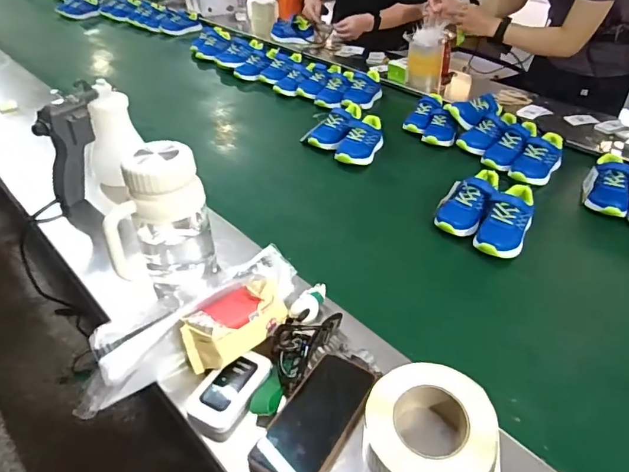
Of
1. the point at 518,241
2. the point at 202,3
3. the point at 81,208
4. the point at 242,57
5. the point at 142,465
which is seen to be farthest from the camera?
the point at 202,3

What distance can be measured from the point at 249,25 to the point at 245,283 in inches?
66.99

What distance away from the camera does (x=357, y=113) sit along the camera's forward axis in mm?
1146

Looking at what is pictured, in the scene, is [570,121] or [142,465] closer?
[570,121]

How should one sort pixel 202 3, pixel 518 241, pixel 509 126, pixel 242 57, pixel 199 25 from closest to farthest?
pixel 518 241, pixel 509 126, pixel 242 57, pixel 199 25, pixel 202 3

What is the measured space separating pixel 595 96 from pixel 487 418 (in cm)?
120.0

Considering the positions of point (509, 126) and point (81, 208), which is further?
point (509, 126)

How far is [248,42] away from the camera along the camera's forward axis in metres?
1.609

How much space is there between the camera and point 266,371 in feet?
1.890

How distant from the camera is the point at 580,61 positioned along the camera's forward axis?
1.234 meters

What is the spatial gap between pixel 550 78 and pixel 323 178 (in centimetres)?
92.6

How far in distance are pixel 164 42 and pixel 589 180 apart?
172.3cm

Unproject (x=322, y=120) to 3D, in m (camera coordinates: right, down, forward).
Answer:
(0.022, -0.284, 1.112)

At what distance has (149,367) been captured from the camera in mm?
596

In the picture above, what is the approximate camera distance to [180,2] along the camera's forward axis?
238.5 centimetres

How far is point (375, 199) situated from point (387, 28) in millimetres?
869

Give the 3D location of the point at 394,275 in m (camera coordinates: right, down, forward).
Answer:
(0.156, 0.075, 0.882)

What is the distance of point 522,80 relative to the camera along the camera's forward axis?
4.964 feet

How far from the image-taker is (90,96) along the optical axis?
2.826 ft

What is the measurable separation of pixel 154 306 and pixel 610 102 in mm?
1364

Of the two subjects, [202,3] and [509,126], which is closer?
[509,126]

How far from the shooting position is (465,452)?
0.476 meters

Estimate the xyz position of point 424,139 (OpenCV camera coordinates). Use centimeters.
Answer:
(26.9, -23.6, 109.4)
